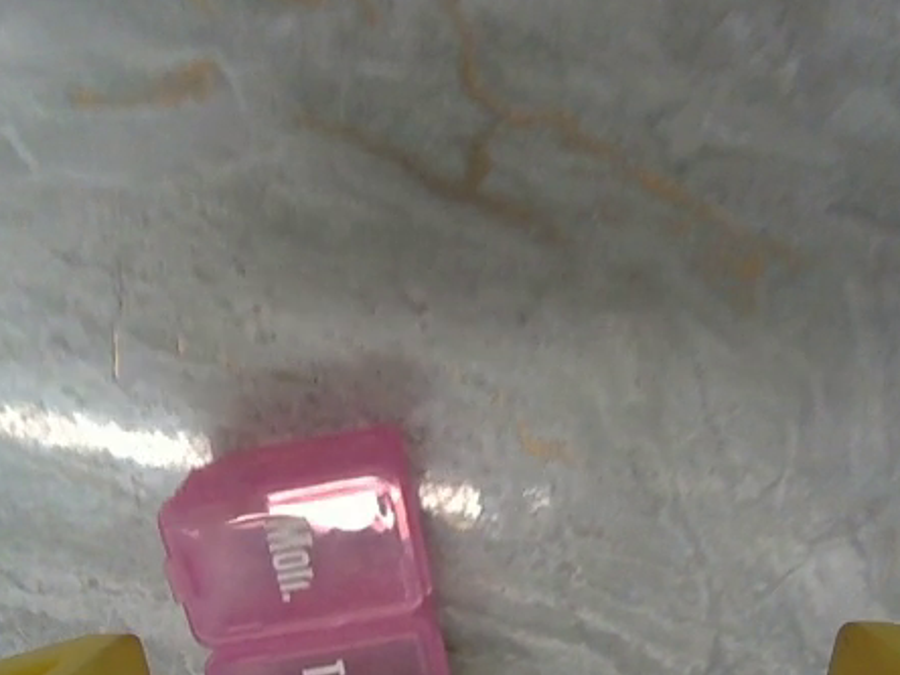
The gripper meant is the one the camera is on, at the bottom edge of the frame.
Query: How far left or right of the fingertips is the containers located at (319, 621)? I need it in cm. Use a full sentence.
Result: Centering the tool tip on the containers located at (319, 621) calls for a sideways translation of 2.8 centimetres to the left.
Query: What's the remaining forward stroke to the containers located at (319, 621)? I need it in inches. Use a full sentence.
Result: Projected onto the approach axis, the distance from the fingertips to the containers located at (319, 621) comes to 1.2 inches.
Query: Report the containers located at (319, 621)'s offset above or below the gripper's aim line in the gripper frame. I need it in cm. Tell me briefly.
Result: It's 2.1 centimetres down in the gripper's frame.
